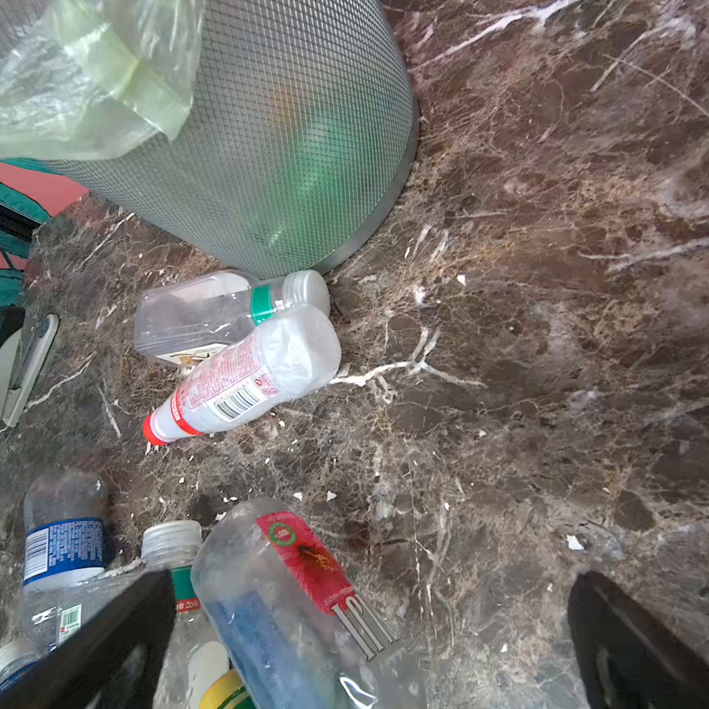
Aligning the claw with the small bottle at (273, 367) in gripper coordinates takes 2.3 inches left and 1.0 inches down.
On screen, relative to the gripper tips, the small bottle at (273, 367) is higher.
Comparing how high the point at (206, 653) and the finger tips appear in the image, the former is lower.
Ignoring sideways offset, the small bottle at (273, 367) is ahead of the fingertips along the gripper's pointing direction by 6.4 inches.
